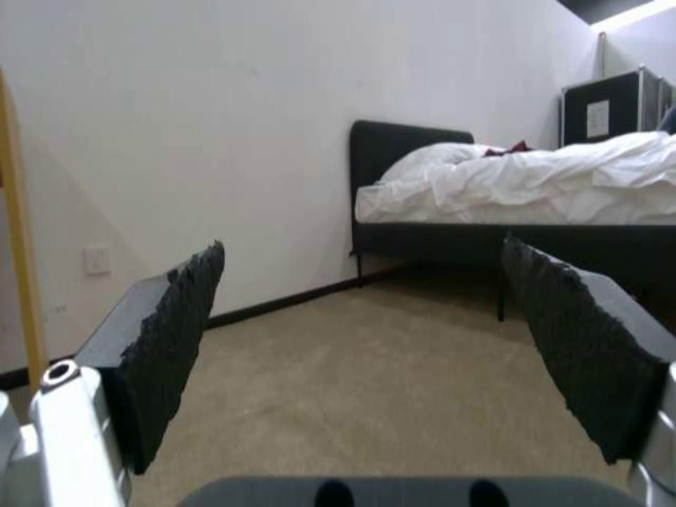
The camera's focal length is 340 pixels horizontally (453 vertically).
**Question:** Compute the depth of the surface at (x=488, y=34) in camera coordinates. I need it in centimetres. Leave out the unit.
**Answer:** 336.8

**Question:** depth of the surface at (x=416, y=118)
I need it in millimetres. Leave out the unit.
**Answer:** 2734

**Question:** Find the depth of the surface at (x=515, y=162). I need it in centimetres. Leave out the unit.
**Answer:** 147.2

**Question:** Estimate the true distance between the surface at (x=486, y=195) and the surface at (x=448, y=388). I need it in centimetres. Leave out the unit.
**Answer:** 76.2

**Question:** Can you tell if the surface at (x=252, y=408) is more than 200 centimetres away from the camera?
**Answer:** No

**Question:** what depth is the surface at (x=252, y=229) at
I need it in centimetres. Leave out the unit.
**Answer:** 189.3

